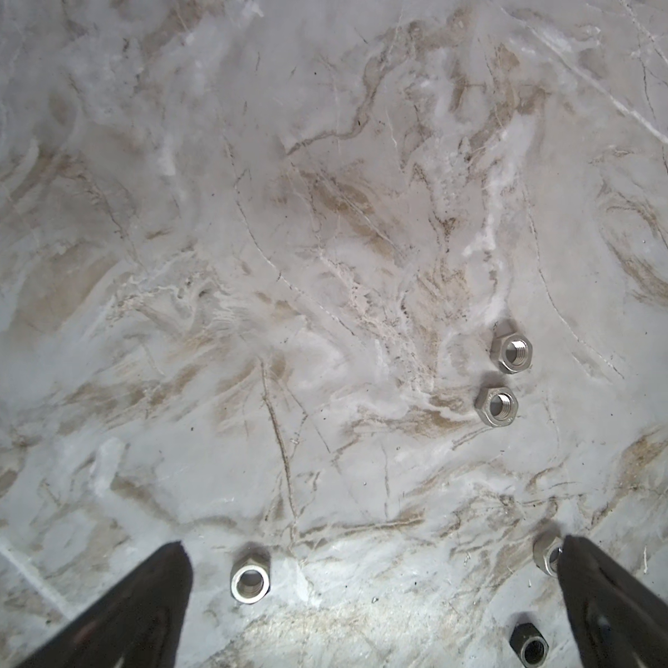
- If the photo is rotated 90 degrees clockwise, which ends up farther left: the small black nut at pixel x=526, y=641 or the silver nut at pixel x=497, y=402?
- the small black nut
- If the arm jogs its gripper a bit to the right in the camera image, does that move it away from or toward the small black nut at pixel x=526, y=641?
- toward
